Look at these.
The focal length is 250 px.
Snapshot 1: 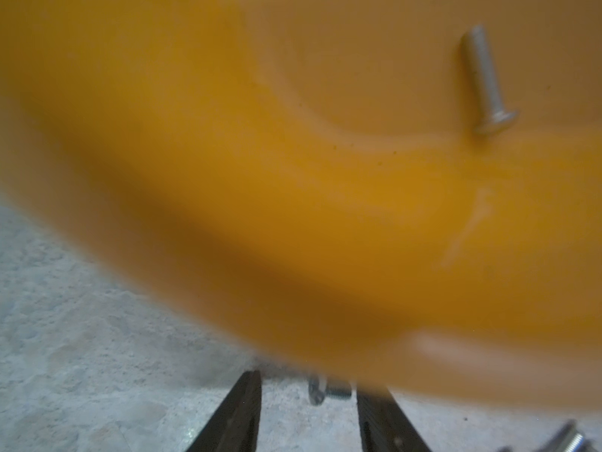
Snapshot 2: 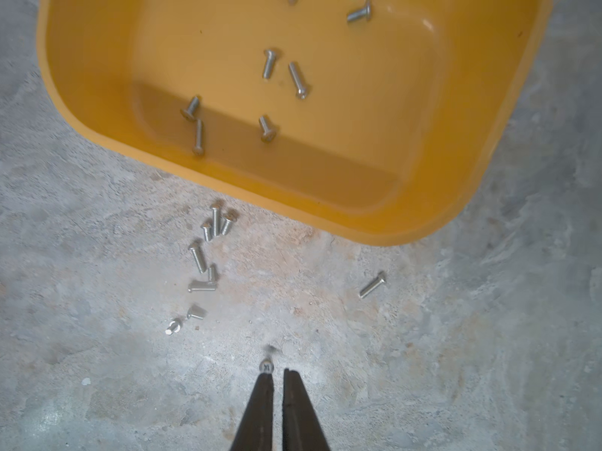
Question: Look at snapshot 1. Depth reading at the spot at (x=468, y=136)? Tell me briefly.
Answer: The camera is 6.7 cm from the spot at (x=468, y=136).

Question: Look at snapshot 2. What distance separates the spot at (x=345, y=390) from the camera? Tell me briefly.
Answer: The camera is 21.2 cm from the spot at (x=345, y=390).

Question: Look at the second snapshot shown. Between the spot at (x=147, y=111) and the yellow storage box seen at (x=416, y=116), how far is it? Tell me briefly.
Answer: About 20.6 cm, straight-line.

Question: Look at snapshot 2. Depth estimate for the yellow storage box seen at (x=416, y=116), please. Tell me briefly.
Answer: The camera is 19.9 cm from the yellow storage box seen at (x=416, y=116).

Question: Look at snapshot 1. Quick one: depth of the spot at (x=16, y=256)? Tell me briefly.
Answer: Depth: 8.6 cm.

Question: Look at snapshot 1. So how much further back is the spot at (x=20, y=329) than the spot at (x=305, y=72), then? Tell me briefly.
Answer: That's about 2.8 cm.

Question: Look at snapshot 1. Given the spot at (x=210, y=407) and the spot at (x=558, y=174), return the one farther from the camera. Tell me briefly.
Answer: The spot at (x=210, y=407).

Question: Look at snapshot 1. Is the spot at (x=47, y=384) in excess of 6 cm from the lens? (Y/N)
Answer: Y

